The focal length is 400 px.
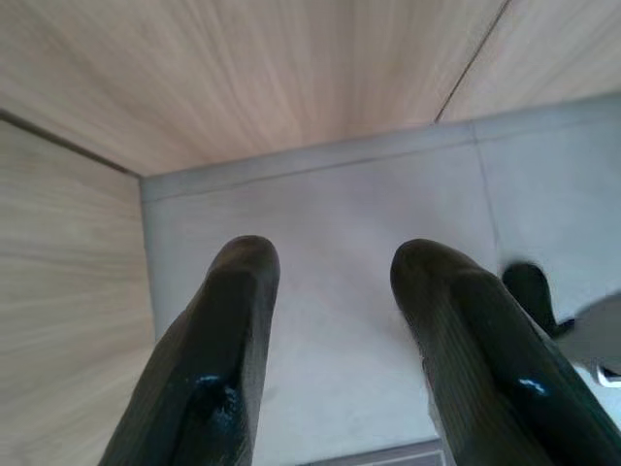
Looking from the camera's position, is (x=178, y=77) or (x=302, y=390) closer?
(x=178, y=77)

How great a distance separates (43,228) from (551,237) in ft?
2.269

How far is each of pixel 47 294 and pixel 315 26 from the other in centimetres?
38.7

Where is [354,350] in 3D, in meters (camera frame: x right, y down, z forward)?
(0.063, 0.189, 0.615)

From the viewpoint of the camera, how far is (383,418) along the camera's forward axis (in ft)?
1.985

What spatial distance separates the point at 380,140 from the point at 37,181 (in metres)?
0.472

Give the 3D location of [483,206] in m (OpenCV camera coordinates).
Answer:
(0.268, -0.039, 0.618)

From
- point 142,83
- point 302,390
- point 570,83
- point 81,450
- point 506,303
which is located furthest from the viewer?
point 302,390

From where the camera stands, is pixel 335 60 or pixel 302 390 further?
pixel 302 390

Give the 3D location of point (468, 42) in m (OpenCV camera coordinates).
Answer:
(0.149, -0.183, 0.378)

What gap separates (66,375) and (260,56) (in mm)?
393

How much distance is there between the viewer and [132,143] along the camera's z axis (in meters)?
0.493

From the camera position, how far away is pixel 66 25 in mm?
276

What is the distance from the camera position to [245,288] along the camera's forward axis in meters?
0.069

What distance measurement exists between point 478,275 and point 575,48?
0.483 meters

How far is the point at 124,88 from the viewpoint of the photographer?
1.198 feet

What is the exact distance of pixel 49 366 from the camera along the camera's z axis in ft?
1.327

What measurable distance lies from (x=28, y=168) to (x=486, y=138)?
0.627 m

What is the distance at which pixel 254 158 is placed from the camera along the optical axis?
64.7 centimetres

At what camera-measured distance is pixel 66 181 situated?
1.564 ft

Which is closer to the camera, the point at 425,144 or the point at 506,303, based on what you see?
the point at 506,303

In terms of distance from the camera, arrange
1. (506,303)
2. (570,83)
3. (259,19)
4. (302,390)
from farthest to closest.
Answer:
1. (302,390)
2. (570,83)
3. (259,19)
4. (506,303)

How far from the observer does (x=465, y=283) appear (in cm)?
7.0
